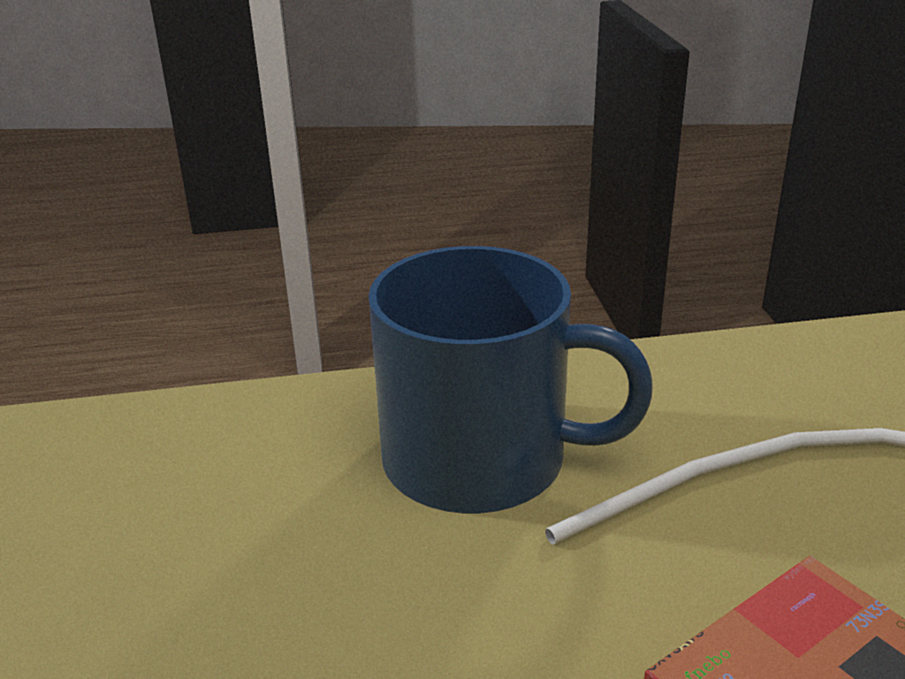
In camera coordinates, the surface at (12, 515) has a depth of 42cm.
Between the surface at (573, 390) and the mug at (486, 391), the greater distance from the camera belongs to the surface at (573, 390).
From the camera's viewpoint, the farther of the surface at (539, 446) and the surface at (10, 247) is the surface at (10, 247).
